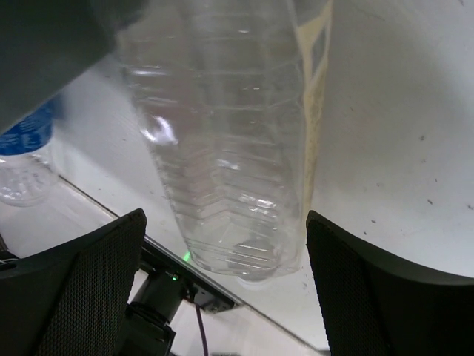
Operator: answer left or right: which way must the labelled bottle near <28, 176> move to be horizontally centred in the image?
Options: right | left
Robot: right
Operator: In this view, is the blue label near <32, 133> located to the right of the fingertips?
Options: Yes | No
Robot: No
